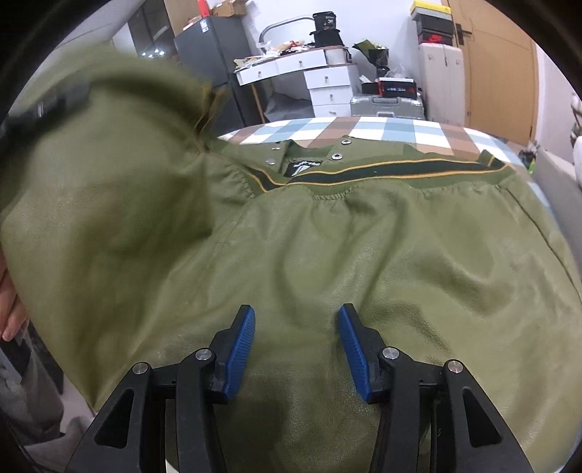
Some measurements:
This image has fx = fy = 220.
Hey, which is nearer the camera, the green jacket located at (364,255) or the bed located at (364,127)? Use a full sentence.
In this photo, of the green jacket located at (364,255) and the bed located at (364,127), the one closer to the camera is the green jacket.
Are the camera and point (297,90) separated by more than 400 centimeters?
Nope.
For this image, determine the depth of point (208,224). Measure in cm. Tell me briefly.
In camera coordinates, point (208,224) has a depth of 17.8 centimeters.
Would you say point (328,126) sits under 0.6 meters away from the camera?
Yep.
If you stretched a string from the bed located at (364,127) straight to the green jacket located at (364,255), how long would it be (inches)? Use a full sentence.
The estimated distance from the green jacket located at (364,255) to the bed located at (364,127) is 14.5 inches.
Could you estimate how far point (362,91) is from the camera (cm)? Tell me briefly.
The camera sees point (362,91) at a depth of 117.4 centimeters.
